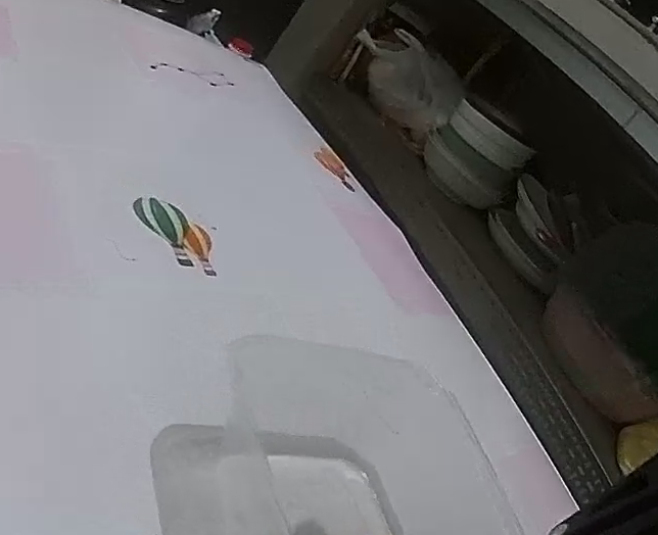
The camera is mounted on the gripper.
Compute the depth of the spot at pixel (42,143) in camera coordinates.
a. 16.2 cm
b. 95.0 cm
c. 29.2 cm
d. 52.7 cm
c
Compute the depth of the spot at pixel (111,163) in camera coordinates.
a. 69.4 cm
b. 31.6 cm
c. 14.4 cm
b
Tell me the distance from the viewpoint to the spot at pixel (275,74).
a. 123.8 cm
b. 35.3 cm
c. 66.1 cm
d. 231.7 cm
a
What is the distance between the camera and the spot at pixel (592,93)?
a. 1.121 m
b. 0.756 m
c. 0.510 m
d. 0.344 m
b
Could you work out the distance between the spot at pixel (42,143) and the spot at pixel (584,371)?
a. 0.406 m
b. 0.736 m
b
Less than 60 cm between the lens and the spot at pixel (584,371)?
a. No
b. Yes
a
